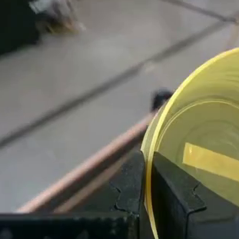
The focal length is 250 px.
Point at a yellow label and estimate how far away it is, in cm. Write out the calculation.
Pixel: (214, 163)
Edges: (212, 173), (219, 153)
Size in the image = sqrt((219 - 212)^2 + (173 - 153)^2) = 21 px
Physical size ≈ 1.4 cm
Depth = focal length * physical size / size in the image = 250 * 1.4 / 21 = 16.7 cm
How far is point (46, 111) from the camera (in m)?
1.880
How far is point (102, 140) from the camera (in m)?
1.653
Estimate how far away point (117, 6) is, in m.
3.304
